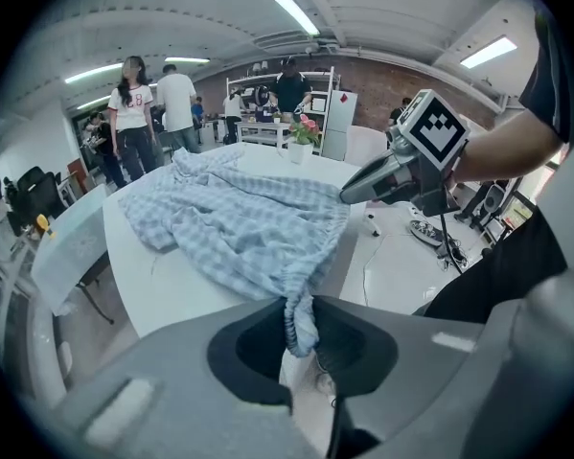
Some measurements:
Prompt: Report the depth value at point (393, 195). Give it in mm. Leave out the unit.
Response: 201

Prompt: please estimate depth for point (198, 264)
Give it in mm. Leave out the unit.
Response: 165

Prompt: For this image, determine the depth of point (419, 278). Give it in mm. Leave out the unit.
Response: 932

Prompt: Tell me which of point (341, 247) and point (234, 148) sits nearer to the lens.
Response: point (341, 247)

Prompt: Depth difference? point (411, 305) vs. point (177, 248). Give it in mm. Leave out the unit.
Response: 596

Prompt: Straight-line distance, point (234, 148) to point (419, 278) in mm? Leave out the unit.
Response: 1644

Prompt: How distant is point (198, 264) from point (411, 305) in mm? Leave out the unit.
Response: 1301

